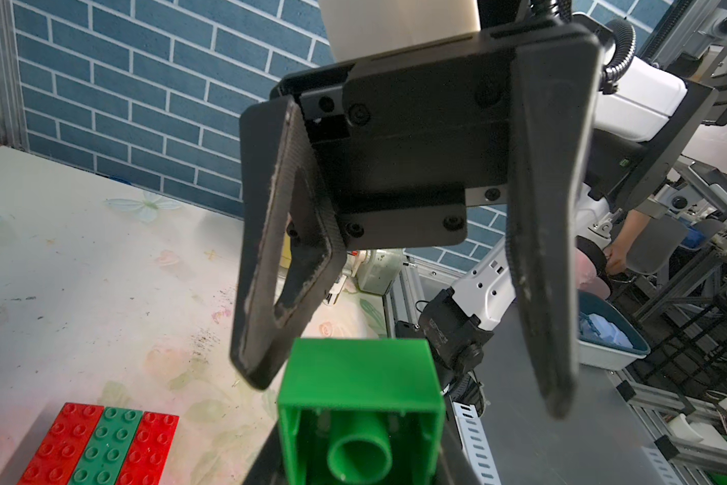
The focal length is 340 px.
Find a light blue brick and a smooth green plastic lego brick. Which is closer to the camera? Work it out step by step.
Light blue brick: pixel (207, 4), depth ≈ 53.6 cm
Smooth green plastic lego brick: pixel (98, 469), depth ≈ 28.2 cm
Depths: 28.2 < 53.6
Closer: smooth green plastic lego brick
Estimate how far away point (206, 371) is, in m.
0.416
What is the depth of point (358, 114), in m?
0.116
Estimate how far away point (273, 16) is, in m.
0.548
